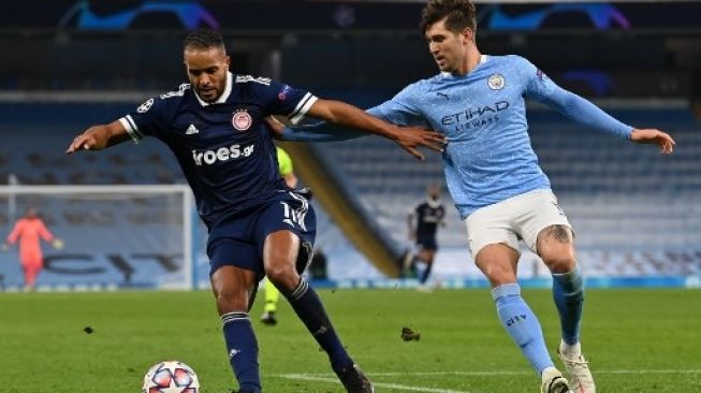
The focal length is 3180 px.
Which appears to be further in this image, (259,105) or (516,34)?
(516,34)

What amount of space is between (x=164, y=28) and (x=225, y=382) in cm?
4592

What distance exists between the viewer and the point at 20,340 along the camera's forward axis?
31422 millimetres

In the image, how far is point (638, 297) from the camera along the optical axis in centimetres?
5212

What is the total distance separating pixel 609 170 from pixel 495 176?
57118mm

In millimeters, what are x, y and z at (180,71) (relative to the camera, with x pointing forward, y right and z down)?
(76625, -4084, -3012)

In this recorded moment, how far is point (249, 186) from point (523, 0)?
169 ft

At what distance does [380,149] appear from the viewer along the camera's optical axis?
74812 millimetres

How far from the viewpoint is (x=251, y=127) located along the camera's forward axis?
1662cm

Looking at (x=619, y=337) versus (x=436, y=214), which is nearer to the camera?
(x=619, y=337)

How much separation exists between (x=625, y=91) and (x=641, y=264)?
742cm

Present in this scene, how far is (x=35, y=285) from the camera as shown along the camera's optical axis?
6331 cm

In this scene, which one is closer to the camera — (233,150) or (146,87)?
(233,150)

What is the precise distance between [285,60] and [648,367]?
184 ft

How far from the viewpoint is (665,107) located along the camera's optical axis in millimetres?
76062

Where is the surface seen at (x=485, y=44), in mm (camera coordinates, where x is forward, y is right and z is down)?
(78187, 3324, -3732)

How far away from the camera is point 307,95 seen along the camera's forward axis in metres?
16.6

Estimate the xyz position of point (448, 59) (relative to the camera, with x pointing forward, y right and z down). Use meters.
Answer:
(17.00, 0.52, -0.73)

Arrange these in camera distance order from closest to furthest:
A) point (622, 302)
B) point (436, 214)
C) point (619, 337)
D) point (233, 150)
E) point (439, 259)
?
1. point (233, 150)
2. point (619, 337)
3. point (622, 302)
4. point (436, 214)
5. point (439, 259)

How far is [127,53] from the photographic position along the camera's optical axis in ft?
254

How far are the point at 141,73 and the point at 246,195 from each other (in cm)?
6065

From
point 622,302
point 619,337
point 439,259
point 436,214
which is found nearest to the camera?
point 619,337

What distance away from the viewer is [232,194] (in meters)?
16.8
